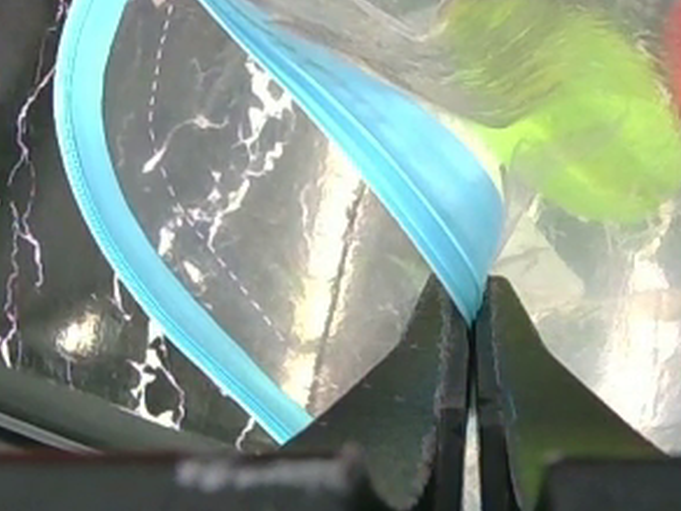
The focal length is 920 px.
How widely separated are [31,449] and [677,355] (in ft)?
1.069

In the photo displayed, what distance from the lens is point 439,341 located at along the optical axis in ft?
0.362

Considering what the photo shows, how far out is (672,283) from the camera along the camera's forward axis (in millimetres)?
356

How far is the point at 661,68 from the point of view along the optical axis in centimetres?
34.1

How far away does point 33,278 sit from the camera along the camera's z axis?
473mm

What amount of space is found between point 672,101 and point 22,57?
0.988 ft

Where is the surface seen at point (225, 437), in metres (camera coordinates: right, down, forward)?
(-0.052, 0.085, 0.452)

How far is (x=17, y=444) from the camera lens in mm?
499

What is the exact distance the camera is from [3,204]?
0.471 metres

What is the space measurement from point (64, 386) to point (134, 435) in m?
0.043

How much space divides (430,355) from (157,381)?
369mm

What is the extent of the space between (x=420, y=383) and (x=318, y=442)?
1.8 centimetres

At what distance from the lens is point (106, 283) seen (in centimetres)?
45.9

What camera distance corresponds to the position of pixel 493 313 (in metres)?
0.121

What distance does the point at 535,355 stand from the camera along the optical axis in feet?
0.344

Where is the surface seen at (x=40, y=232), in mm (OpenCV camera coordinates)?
(-142, -12, 466)

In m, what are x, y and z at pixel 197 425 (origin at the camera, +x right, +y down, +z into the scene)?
(-0.066, 0.080, 0.457)

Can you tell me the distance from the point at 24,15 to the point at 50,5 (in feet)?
0.053
